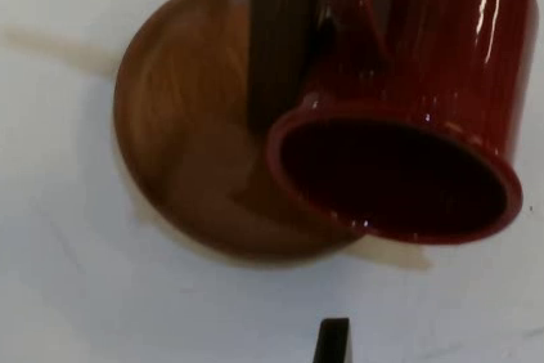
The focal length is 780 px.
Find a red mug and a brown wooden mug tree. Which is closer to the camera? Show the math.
Red mug: pixel (410, 116), depth: about 25.6 cm
Brown wooden mug tree: pixel (212, 143), depth: about 36.6 cm
Depths: 25.6 < 36.6
Closer: red mug
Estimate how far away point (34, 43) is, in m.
0.388
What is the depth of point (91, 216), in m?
0.363
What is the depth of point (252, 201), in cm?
36.1
